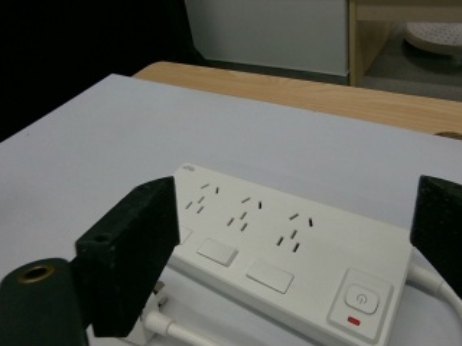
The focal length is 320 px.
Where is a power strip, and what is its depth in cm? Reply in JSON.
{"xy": [303, 260], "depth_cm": 20.8}
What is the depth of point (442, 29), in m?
1.60
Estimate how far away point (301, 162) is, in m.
0.31
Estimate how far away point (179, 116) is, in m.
0.42
